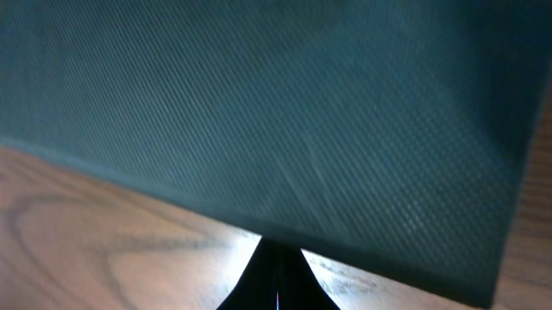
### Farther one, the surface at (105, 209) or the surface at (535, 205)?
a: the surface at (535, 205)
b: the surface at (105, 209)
b

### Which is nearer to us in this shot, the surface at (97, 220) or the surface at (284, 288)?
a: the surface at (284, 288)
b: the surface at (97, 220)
a

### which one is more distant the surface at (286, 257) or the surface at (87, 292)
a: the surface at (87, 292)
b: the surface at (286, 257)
a

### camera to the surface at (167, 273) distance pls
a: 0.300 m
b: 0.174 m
b

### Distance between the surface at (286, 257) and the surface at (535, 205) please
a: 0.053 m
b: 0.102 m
b

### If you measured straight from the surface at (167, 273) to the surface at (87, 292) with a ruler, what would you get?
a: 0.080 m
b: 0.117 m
a

